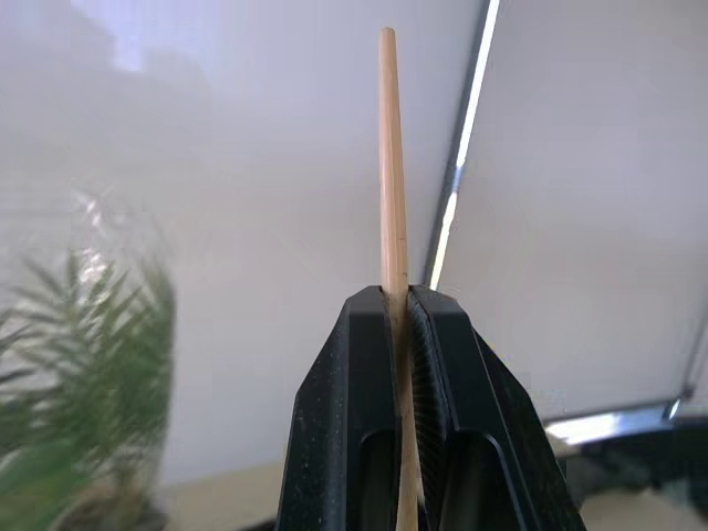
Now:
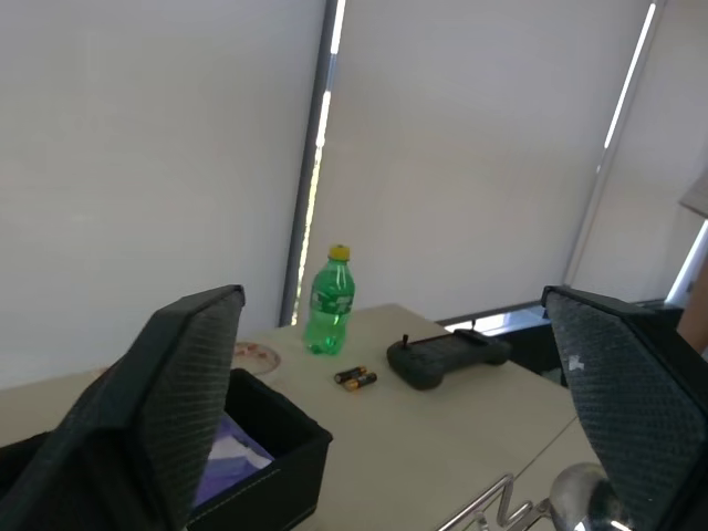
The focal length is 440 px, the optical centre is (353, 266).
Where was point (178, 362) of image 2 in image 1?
on the gripper
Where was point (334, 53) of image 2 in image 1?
[460, 165]
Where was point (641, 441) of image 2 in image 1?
on the gripper
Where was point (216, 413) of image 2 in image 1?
on the gripper
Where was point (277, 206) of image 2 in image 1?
hidden
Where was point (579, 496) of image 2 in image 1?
out of view
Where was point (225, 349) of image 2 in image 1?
on the gripper
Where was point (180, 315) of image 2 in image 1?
on the gripper
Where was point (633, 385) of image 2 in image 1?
on the gripper
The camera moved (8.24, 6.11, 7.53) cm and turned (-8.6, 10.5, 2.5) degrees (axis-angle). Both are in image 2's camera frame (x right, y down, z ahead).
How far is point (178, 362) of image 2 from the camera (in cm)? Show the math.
Match in image 1: it moves with the camera, so can't triangulate
Depth ≈ 6.9 cm
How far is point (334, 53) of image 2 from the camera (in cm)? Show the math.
Match in image 1: (460, 165)
Lens distortion: small
Corrected for the turn = (460, 165) rotated by (8.6, -10.5, -2.5) degrees = (374, 93)
Parallax in x = 374 − 334 = 40 px
Pixels from centre = 374 − 353 = 21 px
Depth = (focal length × move right − pixels from centre × move ahead) / parallax = (440 × 8.24 − 21 × 7.53) / 40 = (3625.6 − 158.13) / 40 = 3467.47 / 40 = 86.7 cm
